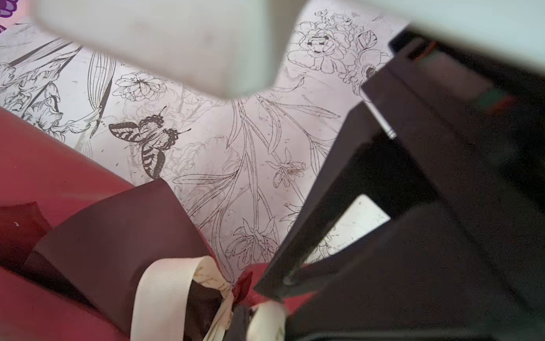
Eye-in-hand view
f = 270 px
direct distance the spot at pixel (x=68, y=59)–the spot at pixel (x=214, y=230) (inches): 11.9
the spot at pixel (x=186, y=110) camera depth (inches): 11.8
proximity winner the spot at pixel (x=214, y=230) vs the spot at pixel (x=68, y=59): spot at pixel (x=214, y=230)
the spot at pixel (x=105, y=190) depth (inches): 6.2
camera-to-spot at pixel (x=79, y=147) distance (inches): 10.3
the spot at pixel (x=381, y=53) to the spot at pixel (x=79, y=147) dist (inches): 15.3
